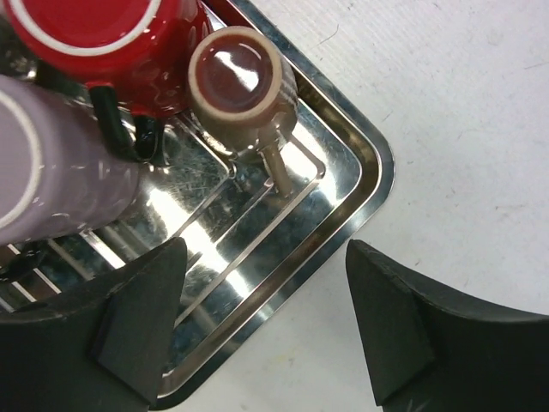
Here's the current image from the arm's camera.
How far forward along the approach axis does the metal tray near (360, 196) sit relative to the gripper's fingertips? Roughly 7.2 cm
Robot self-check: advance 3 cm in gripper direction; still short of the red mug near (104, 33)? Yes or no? Yes
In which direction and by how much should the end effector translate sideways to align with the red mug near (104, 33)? 7.1 cm to the left
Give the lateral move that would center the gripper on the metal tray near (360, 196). 6.3 cm to the right
